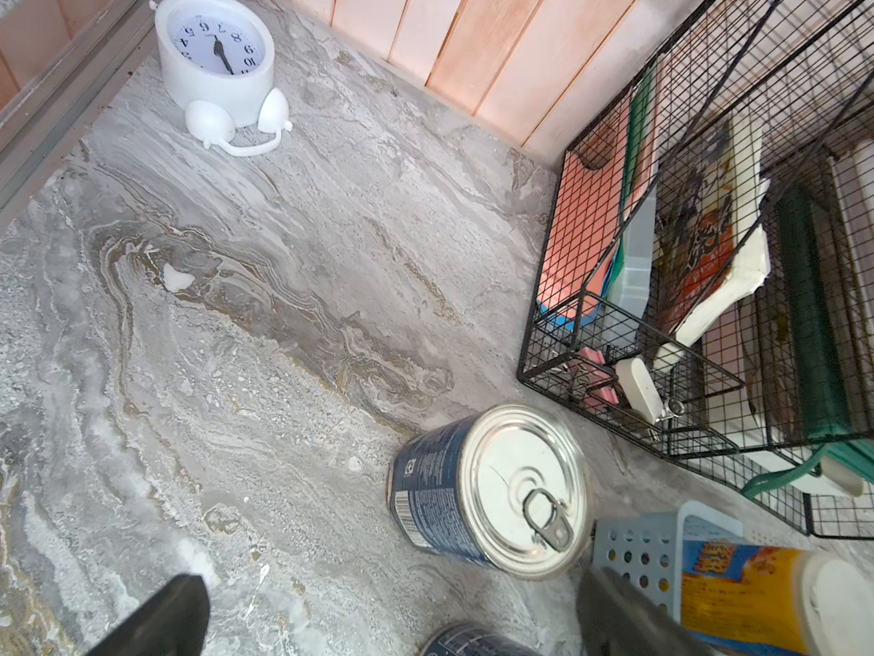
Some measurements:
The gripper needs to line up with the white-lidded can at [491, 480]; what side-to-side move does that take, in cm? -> Best guess: 5.1 centimeters to the right.
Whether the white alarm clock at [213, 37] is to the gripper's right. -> nope
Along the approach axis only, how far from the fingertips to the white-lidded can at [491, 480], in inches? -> 3.7 inches ahead.
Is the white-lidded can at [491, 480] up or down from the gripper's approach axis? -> Shift down.
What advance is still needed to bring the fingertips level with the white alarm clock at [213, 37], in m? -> 0.332 meters forward.
